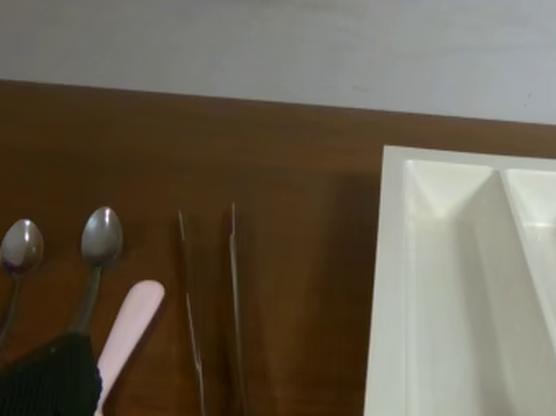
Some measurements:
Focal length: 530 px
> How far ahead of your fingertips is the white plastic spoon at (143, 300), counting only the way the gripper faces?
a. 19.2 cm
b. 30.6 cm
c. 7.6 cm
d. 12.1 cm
a
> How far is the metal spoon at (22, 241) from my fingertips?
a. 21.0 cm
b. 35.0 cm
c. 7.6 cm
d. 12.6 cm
b
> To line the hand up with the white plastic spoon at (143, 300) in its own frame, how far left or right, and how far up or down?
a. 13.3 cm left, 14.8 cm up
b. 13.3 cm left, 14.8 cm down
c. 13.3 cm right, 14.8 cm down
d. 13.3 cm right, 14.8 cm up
b
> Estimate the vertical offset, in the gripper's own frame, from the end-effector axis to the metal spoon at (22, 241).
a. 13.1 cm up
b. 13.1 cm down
b
